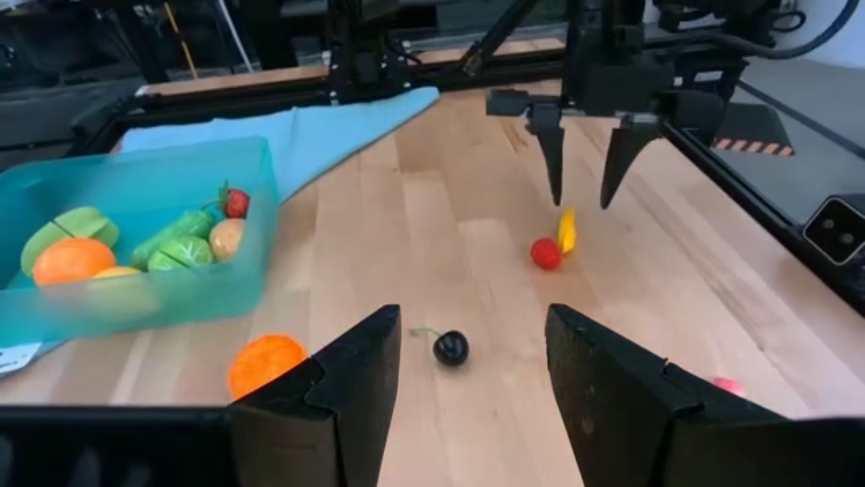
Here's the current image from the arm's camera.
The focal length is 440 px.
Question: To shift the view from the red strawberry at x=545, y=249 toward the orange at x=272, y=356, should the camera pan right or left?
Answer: left

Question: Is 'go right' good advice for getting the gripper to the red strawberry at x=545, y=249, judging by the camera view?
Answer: yes

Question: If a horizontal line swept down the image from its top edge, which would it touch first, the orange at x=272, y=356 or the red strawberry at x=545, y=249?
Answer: the red strawberry

